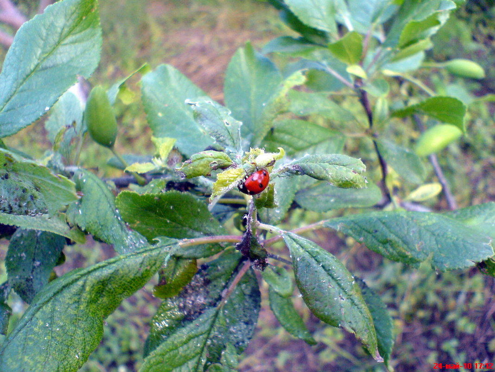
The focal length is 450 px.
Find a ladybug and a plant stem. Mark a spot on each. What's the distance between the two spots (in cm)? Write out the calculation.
Ladybug: at (255, 182), depth ≈ 8.3 cm
Plant stem: at (375, 144), depth ≈ 15.6 cm
Offset in the image plane ≈ 4.5 cm
Depth offset = 15.6 − 8.3 = 7.3 cm
Straight-line distance = √(offset in the image plane² + depth offset²) = √(4.5² + 7.3²) = 8.6 cm
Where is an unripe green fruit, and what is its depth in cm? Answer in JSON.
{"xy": [100, 118], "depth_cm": 11.4}
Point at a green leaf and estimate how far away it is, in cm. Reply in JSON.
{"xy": [330, 290], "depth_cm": 9.4}
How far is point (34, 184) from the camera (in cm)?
9.3
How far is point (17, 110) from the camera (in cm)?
10.4
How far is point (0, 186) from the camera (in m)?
0.092
